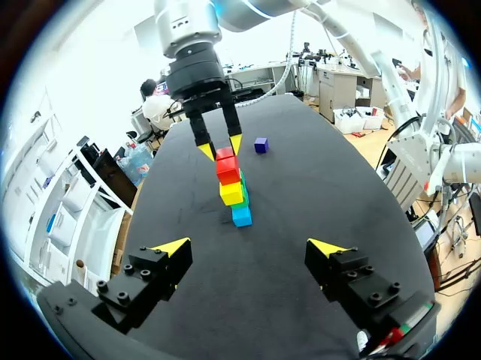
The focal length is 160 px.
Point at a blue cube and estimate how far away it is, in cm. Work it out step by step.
Location: (241, 214)
Edges: (232, 218), (251, 215)
Span in the image = √((251 − 232)² + (218 − 215)²) = 19 px
Actual span ≈ 3.4 cm
Depth = focal length × actual span / span in the image = 160 × 3.4 / 19 = 28.6 cm
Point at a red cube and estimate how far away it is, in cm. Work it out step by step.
Location: (228, 166)
Edges: (225, 159), (231, 183)
Span in the image = √((231 − 225)² + (183 − 159)²) = 25 px
Actual span ≈ 4.0 cm
Depth = focal length × actual span / span in the image = 160 × 4.0 / 25 = 25.6 cm
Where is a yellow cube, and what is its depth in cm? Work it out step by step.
Location: (231, 193)
Edges: (220, 194), (242, 192)
Span in the image = √((242 − 220)² + (194 − 192)²) = 22 px
Actual span ≈ 3.4 cm
Depth = focal length × actual span / span in the image = 160 × 3.4 / 22 = 24.7 cm
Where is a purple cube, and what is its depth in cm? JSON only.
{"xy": [261, 145], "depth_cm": 41.9}
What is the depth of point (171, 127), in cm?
76.6
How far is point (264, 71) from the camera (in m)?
2.36
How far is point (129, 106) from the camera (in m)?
2.01
